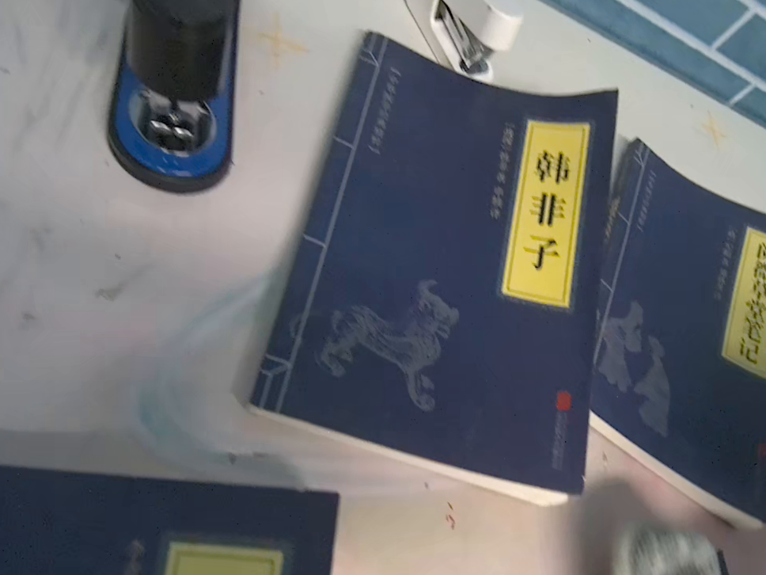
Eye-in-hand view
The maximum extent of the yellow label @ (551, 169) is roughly 3 inches.
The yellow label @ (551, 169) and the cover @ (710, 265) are 5 inches apart.
